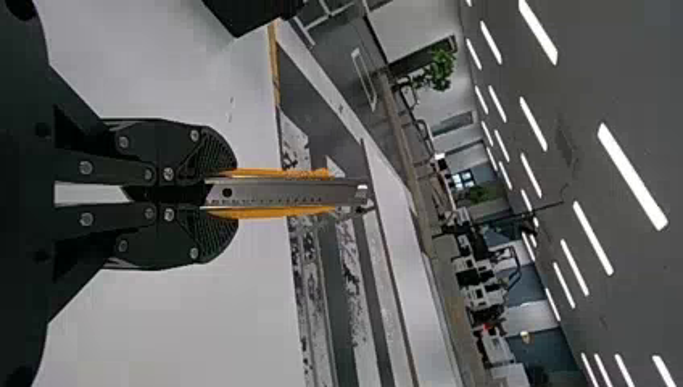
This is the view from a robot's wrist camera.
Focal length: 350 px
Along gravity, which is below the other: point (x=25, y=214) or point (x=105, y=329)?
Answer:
Point (x=105, y=329).
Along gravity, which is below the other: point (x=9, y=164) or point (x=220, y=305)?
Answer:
Point (x=220, y=305).
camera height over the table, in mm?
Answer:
About 307 millimetres.
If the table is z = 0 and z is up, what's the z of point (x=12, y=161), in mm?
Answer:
About 179 millimetres.
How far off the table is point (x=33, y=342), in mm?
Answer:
About 161 millimetres.
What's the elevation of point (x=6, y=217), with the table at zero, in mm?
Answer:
About 172 millimetres.
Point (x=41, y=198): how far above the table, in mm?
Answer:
About 179 millimetres.
